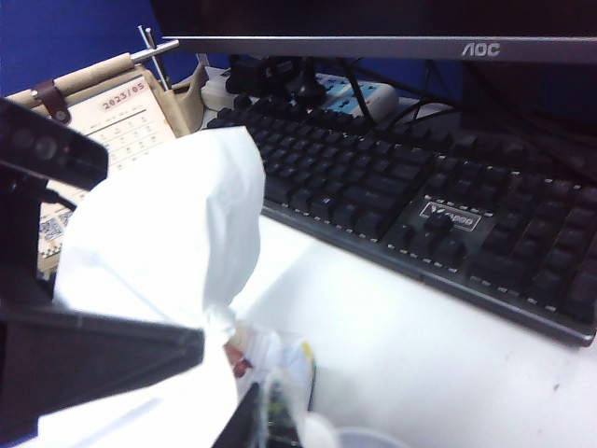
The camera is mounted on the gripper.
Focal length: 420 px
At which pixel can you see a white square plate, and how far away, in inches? Not visible.
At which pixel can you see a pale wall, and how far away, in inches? No pale wall visible.
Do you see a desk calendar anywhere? Yep.
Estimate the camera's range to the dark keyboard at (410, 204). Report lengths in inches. 13.1in.
